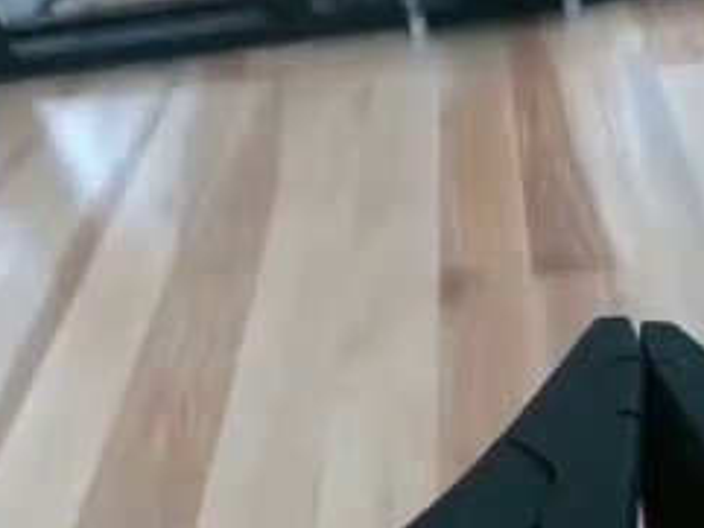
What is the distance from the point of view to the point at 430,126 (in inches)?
21.53

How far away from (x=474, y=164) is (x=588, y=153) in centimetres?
6.1

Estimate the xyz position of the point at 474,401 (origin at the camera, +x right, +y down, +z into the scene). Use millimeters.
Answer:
(49, 53, 374)

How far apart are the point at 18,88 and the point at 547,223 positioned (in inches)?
16.10

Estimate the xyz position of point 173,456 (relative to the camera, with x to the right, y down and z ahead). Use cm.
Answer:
(-6.5, 7.3, 39.0)

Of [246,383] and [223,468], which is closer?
[223,468]

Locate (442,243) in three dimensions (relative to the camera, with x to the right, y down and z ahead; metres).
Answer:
(0.045, -0.010, 0.459)

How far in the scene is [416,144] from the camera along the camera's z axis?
535mm

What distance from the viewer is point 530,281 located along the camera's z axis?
1.390ft

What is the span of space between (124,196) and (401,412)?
244 mm

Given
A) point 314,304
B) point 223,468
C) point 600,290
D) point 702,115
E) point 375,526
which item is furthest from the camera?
point 702,115

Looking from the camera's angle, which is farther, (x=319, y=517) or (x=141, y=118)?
(x=141, y=118)

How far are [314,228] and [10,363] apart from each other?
0.145 metres

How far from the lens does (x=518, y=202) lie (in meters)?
0.472

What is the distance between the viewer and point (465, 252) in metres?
0.449

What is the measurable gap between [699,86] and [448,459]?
0.291m

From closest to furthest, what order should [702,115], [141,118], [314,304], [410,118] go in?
1. [314,304]
2. [702,115]
3. [410,118]
4. [141,118]

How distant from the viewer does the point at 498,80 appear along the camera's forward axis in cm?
57.5

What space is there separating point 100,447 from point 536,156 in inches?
9.94

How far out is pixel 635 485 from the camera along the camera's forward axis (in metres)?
0.068

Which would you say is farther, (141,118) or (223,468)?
(141,118)

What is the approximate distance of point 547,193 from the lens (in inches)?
18.56

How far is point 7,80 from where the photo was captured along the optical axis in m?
0.707
